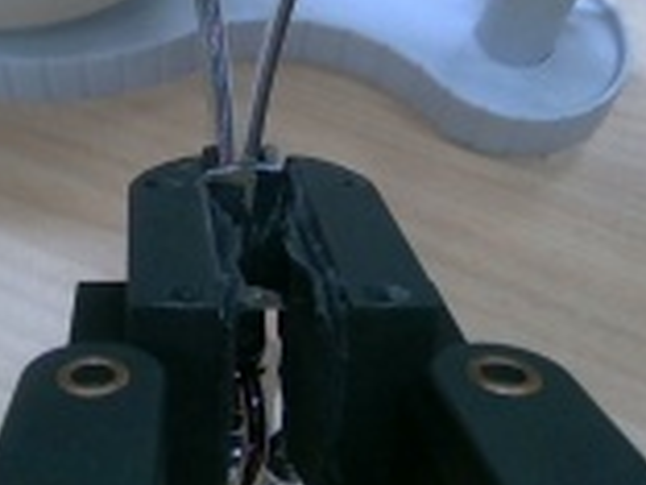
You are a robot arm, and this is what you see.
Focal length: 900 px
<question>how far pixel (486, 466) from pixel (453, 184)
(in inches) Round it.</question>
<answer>7 in</answer>
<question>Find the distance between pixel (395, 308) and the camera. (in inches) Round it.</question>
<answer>3 in</answer>
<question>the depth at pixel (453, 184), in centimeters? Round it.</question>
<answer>23 cm</answer>
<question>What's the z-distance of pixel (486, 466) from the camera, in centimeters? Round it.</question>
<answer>6 cm</answer>
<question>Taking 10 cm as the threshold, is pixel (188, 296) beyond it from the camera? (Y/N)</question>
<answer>N</answer>
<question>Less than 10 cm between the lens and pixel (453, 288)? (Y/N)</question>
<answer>N</answer>
